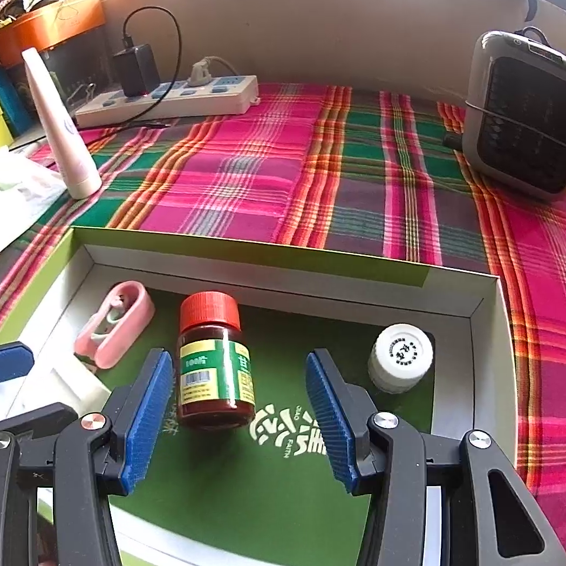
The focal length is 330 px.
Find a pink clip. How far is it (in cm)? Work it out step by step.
Pixel: (125, 314)
Endpoints: (97, 311), (136, 339)
Span in the image = √((136 - 97)² + (339 - 311)²) = 48 px
Actual span ≈ 2.5 cm
Distance from the camera = focal length × actual span / span in the image = 330 × 2.5 / 48 = 17.2 cm
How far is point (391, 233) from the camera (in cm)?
19.5
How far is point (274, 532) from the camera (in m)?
0.10
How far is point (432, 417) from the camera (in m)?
0.12
